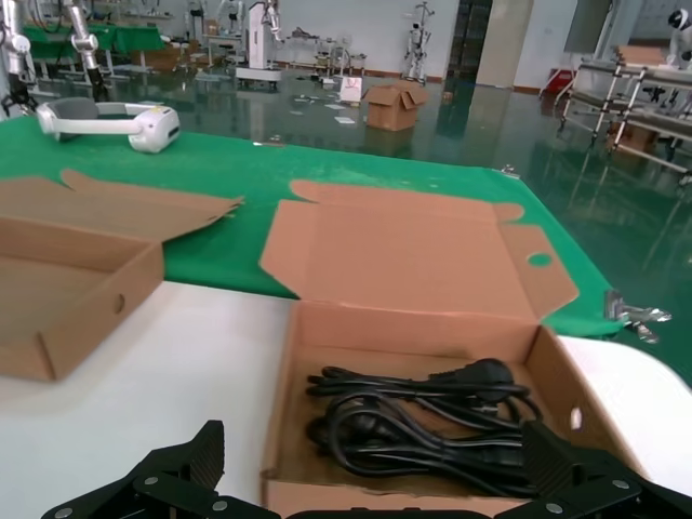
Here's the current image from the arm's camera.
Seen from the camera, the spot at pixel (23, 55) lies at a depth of one hundred ninety-eight centimetres.
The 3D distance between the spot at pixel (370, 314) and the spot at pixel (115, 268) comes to thirty-one centimetres.
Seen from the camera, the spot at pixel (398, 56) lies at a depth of five hundred eighty-nine centimetres.
